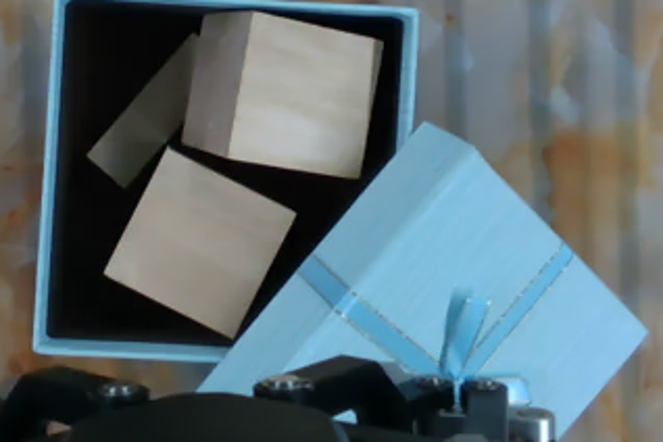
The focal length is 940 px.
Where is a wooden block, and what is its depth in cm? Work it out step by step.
Location: (192, 255)
Opposite edges: (136, 211), (263, 275)
Size in the image = √((263 - 136)² + (275 - 211)²) = 142 px
True size ≈ 5.7 cm
Distance = focal length × true size / size in the image = 940 × 5.7 / 142 = 37.7 cm
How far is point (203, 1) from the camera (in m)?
0.37
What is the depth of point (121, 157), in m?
0.42
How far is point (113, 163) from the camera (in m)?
0.42
